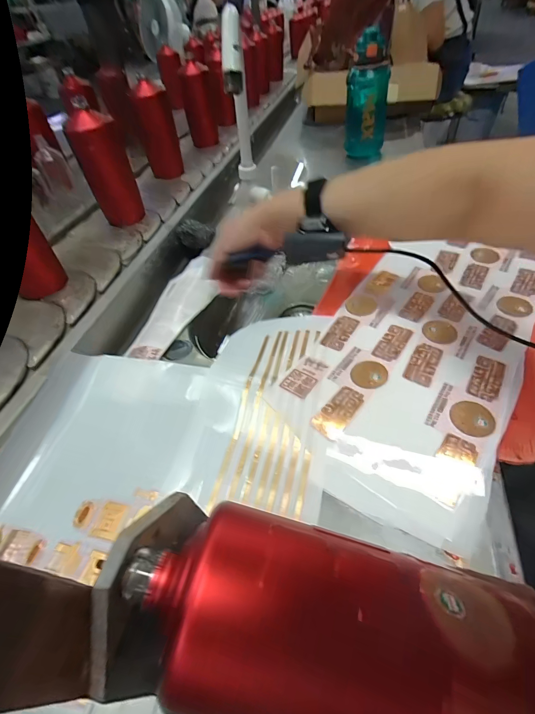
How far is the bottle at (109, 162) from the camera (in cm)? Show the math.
Edges: (76, 95), (133, 225)
Physical span ≈ 25.5 cm
Span in pixels = sqrt((133 - 76)^2 + (225 - 95)^2) = 142 px
Focal length ≈ 330 px
Distance from the camera = focal length * physical span / span in pixels = 330 * 25.5 / 142 = 59.3 cm
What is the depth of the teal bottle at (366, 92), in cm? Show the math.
Edges: (374, 24), (361, 161)
Physical span ≈ 32.5 cm
Span in pixels = sqrt((374 - 361)^2 + (161 - 24)^2) = 138 px
Distance from the camera = focal length * physical span / span in pixels = 330 * 32.5 / 138 = 77.7 cm
